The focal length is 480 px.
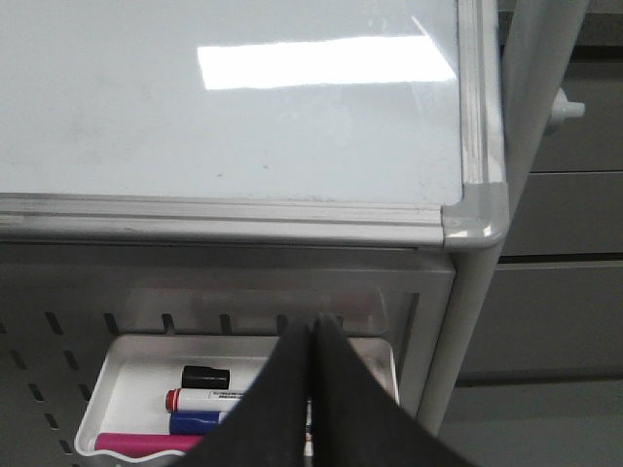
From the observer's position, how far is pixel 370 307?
32.1cm

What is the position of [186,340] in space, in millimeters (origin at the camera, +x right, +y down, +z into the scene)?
(-94, 85, 350)

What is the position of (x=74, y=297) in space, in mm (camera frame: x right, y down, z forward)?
(-158, 48, 314)

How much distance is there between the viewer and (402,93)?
23.7 centimetres

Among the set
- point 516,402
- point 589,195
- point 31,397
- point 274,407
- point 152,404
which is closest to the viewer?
point 274,407

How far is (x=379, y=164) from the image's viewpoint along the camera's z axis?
0.757ft

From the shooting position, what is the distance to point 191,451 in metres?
0.064

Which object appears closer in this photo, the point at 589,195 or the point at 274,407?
the point at 274,407

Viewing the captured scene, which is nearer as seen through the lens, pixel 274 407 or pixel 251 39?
pixel 274 407

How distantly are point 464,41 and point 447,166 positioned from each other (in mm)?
64

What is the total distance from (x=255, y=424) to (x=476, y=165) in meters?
0.189

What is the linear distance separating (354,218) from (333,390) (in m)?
0.147

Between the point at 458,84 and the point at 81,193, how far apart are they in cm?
18.9

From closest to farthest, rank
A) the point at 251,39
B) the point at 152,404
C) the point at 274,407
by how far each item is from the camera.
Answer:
the point at 274,407 → the point at 251,39 → the point at 152,404

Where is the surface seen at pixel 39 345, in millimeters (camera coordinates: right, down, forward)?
(-203, 90, 354)

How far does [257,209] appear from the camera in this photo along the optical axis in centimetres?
22.3

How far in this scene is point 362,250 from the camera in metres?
0.237

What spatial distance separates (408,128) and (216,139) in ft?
0.308

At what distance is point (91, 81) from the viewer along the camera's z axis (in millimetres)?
235

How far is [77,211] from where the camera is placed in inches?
8.72

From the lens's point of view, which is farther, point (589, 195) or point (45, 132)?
point (589, 195)

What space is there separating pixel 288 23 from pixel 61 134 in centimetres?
12.3

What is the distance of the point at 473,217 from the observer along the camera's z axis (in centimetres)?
22.3
